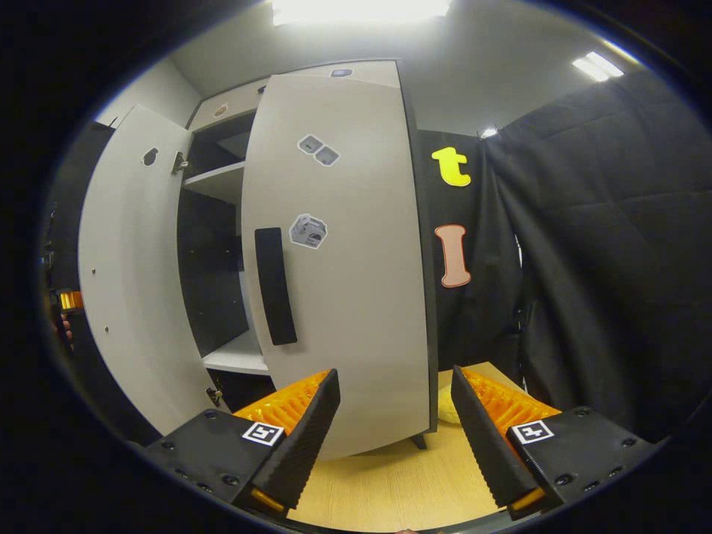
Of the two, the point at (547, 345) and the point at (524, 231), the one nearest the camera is the point at (547, 345).
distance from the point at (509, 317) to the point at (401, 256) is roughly 931 millimeters
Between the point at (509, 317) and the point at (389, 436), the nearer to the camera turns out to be the point at (389, 436).
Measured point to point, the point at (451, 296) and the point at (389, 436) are 770 millimeters apart.
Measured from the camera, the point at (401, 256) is 331 millimeters away.
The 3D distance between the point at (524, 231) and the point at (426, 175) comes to 553 millimeters.
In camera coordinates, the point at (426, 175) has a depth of 1019 millimeters.
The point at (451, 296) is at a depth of 973 millimeters.
